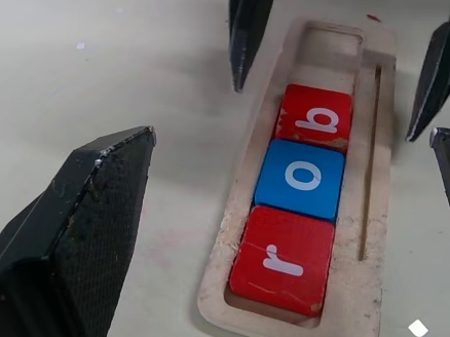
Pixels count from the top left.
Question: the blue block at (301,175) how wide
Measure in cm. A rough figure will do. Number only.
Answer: 3

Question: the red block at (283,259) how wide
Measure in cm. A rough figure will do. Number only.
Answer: 3

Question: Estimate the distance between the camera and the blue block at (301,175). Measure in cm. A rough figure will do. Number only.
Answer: 16

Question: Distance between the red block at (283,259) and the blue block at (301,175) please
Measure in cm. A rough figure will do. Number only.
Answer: 3

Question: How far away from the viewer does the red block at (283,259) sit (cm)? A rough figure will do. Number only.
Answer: 14

